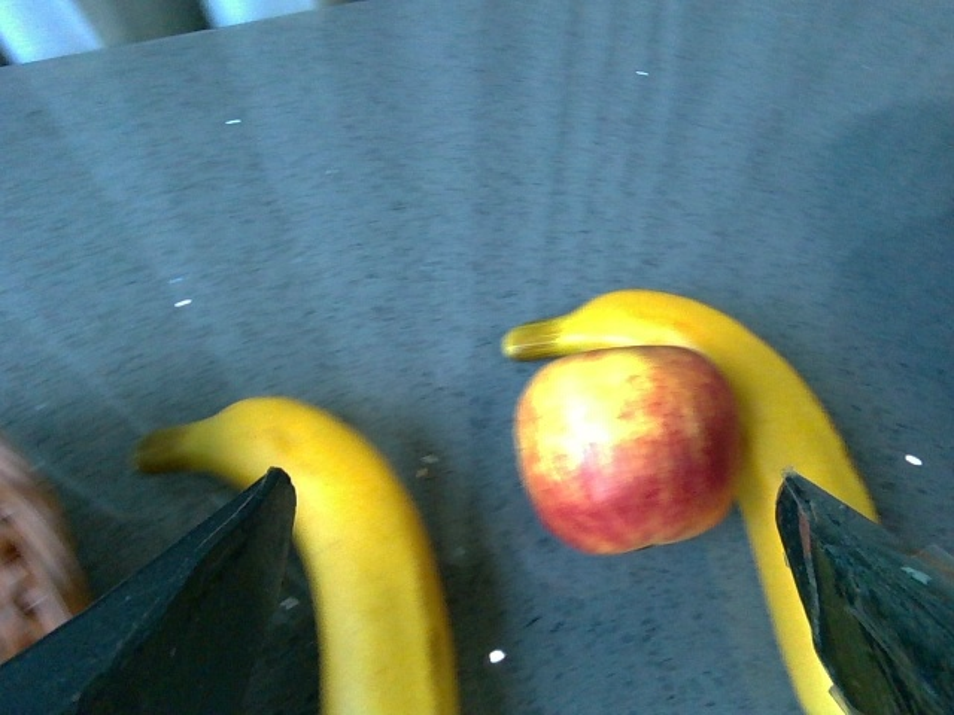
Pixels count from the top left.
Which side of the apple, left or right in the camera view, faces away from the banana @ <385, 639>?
right

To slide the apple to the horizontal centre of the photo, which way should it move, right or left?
left

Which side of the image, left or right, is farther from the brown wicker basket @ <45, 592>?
right

